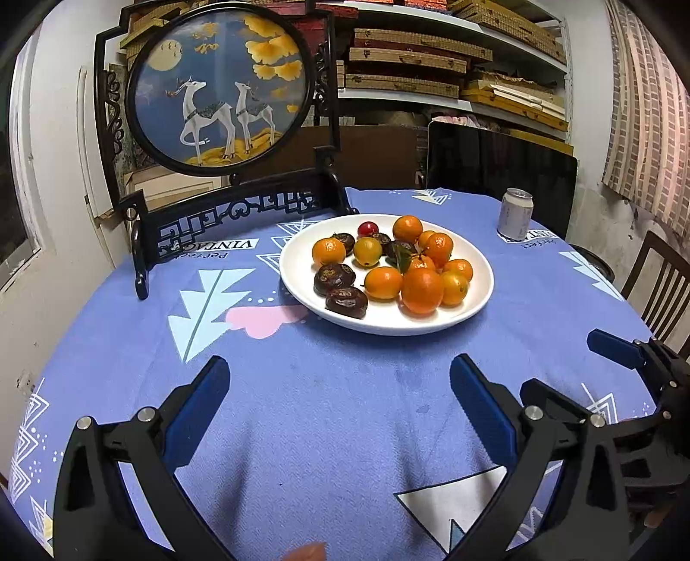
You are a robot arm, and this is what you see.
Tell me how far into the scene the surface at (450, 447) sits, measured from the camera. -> 15.5 cm
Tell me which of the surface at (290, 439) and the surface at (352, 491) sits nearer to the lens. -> the surface at (352, 491)
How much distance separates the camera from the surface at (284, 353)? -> 23.3 cm
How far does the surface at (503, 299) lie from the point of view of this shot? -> 28.9 cm
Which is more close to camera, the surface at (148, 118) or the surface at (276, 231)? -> the surface at (148, 118)
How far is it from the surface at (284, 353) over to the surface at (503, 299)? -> 26.4 cm
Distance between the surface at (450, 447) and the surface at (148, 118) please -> 51.4 cm
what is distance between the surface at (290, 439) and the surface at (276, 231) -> 35.8 cm
